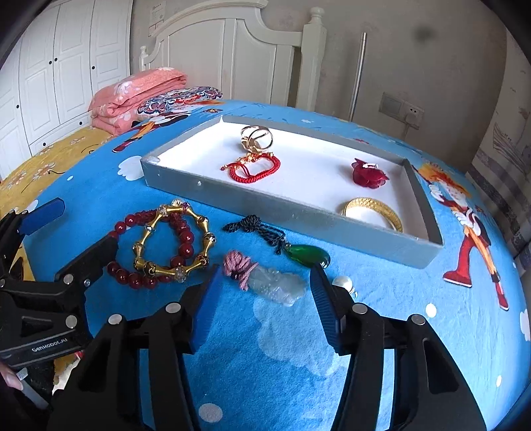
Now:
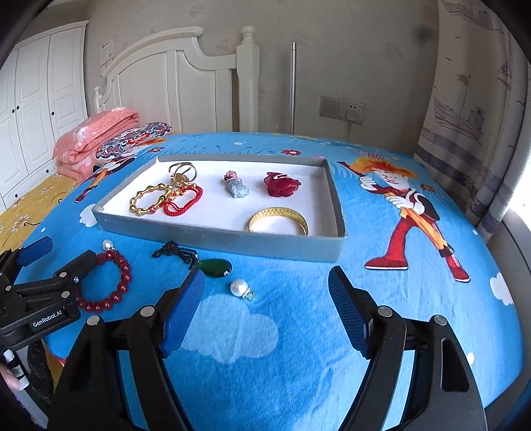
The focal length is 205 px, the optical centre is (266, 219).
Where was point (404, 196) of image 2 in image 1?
[465, 213]
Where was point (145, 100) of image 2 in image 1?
[196, 64]
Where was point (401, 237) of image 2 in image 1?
[466, 254]
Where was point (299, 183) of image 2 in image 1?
[386, 177]
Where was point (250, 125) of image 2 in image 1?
[307, 106]
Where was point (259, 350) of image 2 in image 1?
hidden
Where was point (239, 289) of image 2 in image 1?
[344, 287]
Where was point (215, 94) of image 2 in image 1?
[274, 68]
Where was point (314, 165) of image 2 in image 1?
[394, 162]
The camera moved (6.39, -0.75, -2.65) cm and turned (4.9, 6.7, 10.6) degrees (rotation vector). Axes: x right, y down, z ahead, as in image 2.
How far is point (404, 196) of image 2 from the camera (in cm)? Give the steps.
In image 1: (465, 213)
Lens distortion: too large to triangulate
Estimated depth ≈ 27.7 cm
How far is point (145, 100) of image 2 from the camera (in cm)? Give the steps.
In image 1: (196, 64)
Lens distortion: too large to triangulate
Estimated depth ≈ 91.9 cm
